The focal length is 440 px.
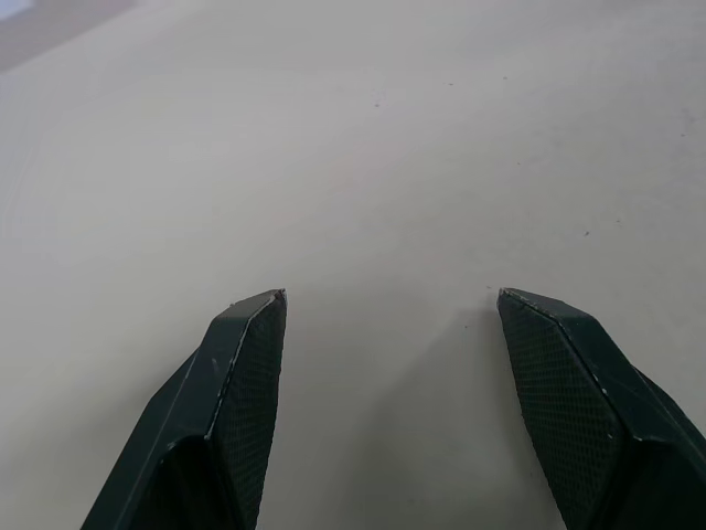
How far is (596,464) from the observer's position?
6.3 cm

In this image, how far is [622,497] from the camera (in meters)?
0.060

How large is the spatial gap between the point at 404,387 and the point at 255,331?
0.127ft

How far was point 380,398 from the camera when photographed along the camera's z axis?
0.097 m

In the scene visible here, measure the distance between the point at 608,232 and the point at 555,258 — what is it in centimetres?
1.6

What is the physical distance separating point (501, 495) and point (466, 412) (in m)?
0.017

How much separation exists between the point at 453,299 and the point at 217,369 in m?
0.063

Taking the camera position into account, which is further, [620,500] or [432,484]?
[432,484]

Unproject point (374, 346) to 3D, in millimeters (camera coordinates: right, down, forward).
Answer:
(5, 19, 105)

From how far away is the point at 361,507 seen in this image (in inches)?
3.30

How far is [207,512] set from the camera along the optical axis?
0.203 ft

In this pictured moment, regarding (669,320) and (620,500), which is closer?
(620,500)

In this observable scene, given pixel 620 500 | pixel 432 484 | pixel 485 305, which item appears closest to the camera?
pixel 620 500

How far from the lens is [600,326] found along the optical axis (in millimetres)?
73

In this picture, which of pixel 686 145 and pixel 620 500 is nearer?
pixel 620 500

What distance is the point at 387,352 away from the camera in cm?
10.4

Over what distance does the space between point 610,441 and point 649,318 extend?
48 millimetres

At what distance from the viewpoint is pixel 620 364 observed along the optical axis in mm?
66

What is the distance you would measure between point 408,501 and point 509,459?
2.1 cm

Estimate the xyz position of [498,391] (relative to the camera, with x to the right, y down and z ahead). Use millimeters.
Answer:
(31, 27, 94)

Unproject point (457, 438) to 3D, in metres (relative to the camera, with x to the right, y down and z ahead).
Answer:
(0.022, 0.036, 0.090)

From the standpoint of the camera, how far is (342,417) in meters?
0.095

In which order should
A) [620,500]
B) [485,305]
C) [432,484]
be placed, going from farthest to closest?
[485,305], [432,484], [620,500]
